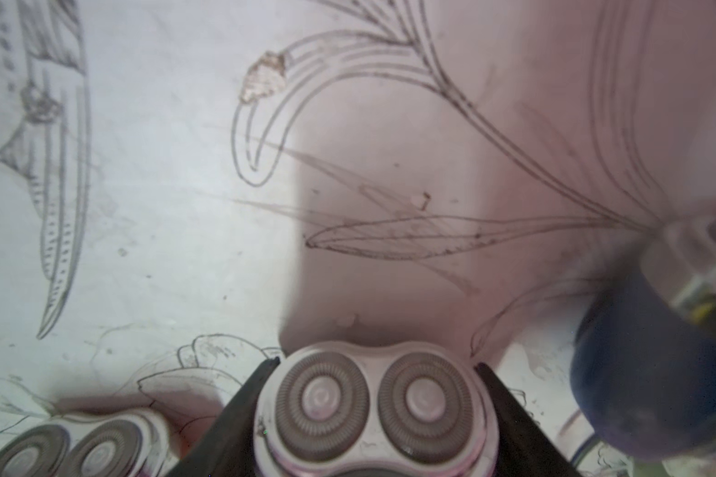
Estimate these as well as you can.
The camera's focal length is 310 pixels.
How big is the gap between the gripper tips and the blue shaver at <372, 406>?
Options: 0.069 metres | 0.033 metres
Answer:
0.033 metres
